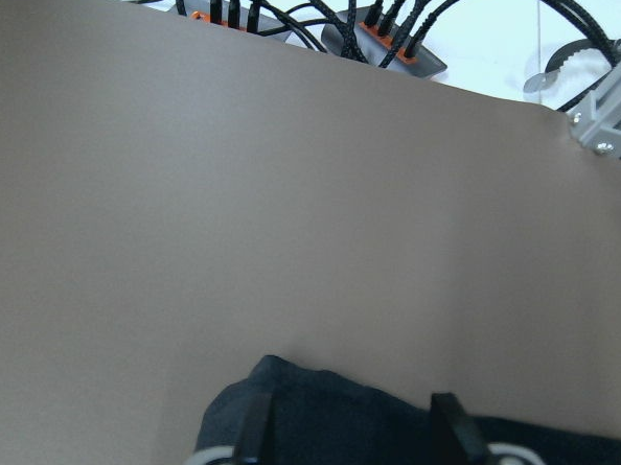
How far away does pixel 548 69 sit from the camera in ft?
1.525

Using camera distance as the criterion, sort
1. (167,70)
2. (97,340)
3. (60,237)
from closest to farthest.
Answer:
(97,340) < (60,237) < (167,70)

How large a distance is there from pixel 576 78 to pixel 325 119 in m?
0.314

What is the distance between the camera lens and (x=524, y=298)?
26.9cm

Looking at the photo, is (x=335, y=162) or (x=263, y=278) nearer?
(x=263, y=278)

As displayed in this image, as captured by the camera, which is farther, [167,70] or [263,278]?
[167,70]

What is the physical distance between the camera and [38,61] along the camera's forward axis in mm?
307

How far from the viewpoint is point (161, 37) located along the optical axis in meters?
0.331

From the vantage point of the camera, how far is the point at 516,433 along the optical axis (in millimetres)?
207

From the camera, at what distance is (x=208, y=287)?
247 mm

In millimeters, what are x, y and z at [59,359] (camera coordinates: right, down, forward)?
(-114, 58, 220)

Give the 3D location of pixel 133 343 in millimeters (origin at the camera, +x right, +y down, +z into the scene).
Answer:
(-83, 52, 228)

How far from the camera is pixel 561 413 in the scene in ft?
0.776

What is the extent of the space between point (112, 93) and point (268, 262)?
149 millimetres

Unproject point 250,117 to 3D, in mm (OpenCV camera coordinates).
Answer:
(-38, -72, 308)

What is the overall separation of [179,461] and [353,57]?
0.325 meters

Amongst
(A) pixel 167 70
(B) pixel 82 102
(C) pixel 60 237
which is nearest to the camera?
(C) pixel 60 237

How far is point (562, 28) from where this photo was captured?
0.517 metres

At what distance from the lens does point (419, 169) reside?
306mm

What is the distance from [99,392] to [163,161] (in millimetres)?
131

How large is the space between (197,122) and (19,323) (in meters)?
0.148

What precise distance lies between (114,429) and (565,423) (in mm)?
210

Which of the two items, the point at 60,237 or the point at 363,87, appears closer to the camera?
the point at 60,237
